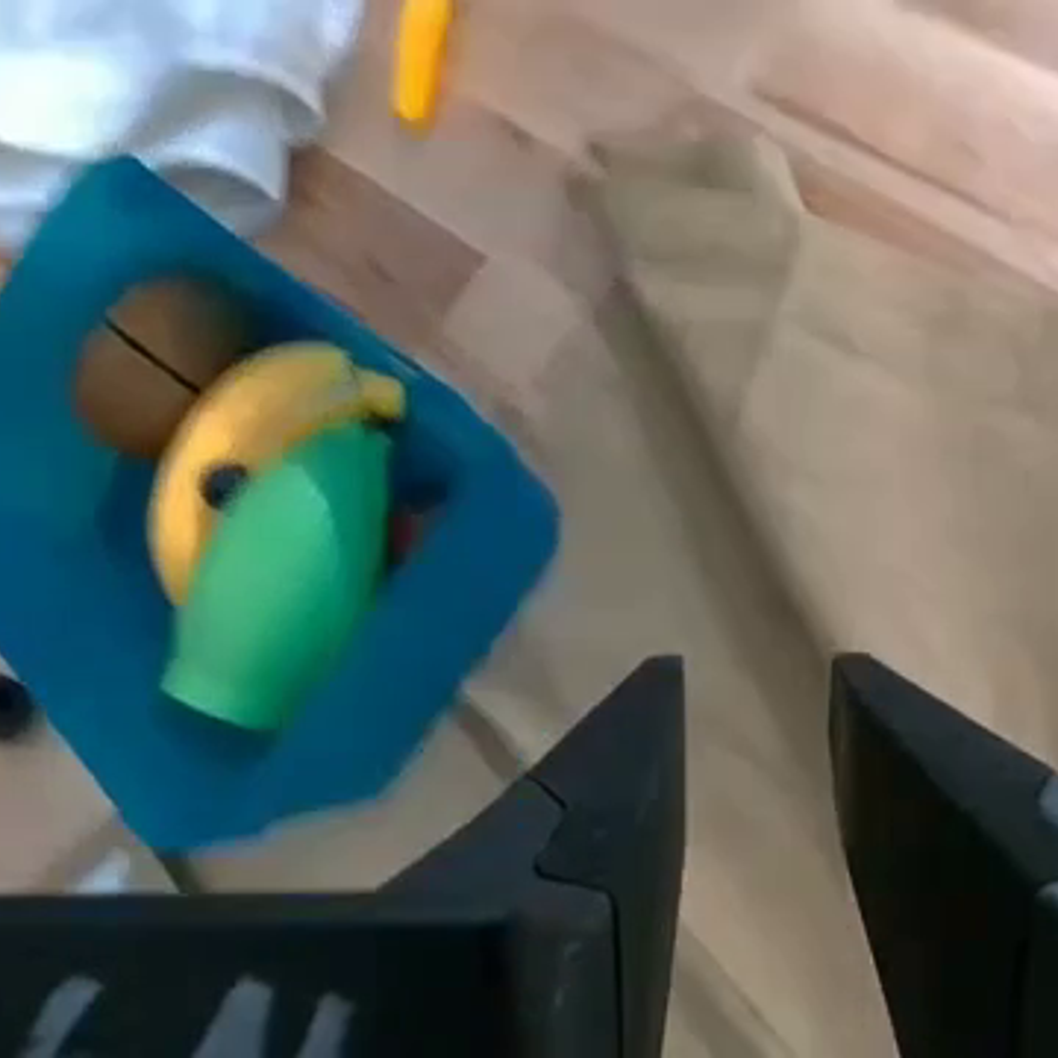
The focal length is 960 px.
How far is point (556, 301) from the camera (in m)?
0.30
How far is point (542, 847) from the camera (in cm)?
6.3
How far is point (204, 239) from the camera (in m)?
0.29
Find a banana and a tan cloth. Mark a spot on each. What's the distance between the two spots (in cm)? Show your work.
Banana: at (295, 392), depth ≈ 28.6 cm
Tan cloth: at (877, 456), depth ≈ 25.2 cm
Gap in the image plane ≈ 17.0 cm
Depth gap = 28.6 − 25.2 = 3.4 cm
Distance = √(gap in the image plane² + depth gap²) = √(17.0² + 3.4²) = 17.3 cm
